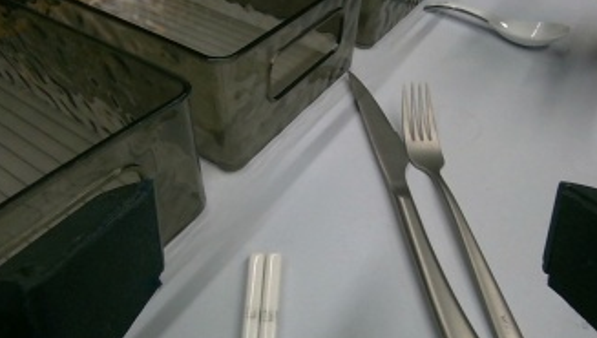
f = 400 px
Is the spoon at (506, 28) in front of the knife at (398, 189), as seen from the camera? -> Nope.
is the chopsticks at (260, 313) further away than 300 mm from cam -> Nope.
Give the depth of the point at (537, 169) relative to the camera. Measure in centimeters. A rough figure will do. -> Somewhere near 25 cm.
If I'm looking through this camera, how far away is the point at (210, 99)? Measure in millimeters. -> The point at (210, 99) sits about 202 mm away.
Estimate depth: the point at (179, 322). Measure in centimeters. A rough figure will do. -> Maybe 18 cm.
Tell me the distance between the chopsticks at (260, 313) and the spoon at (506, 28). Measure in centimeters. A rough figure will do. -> Estimated: 34 cm.
